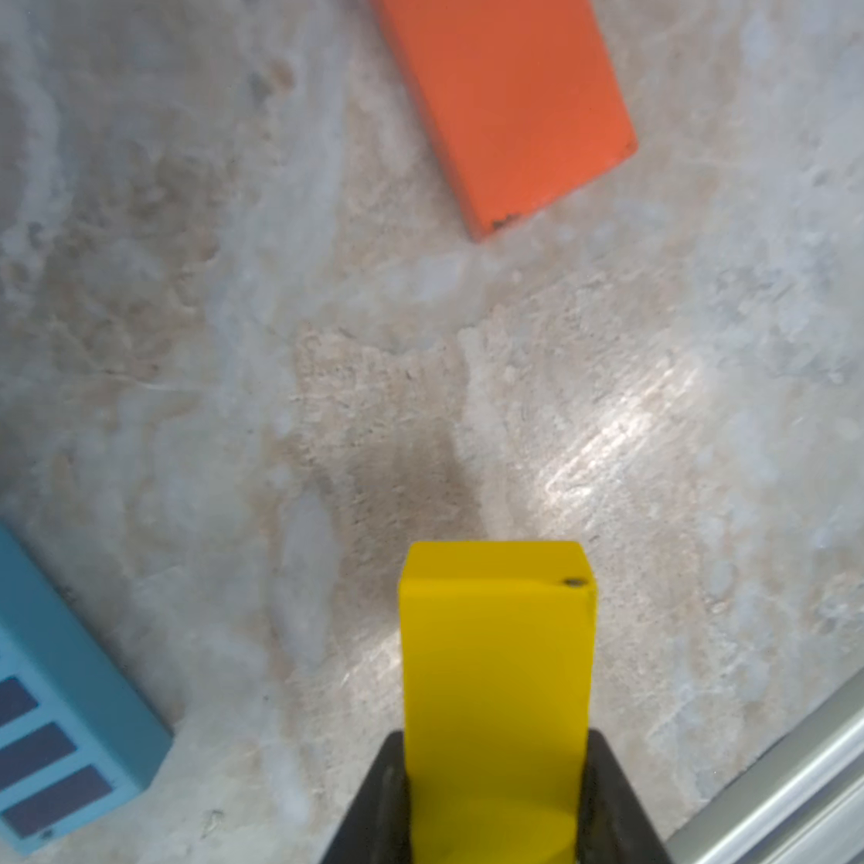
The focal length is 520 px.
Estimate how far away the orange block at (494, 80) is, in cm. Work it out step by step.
Real size: about 3.1 cm
Edge pixels: (420, 113), (601, 34)
Apparent size = sqrt((601 - 420)^2 + (113 - 34)^2) = 197 px
Depth = focal length * real size / apparent size = 520 * 3.1 / 197 = 8.2 cm
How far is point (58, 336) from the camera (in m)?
0.096
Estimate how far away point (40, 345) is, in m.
0.096
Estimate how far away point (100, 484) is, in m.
0.103
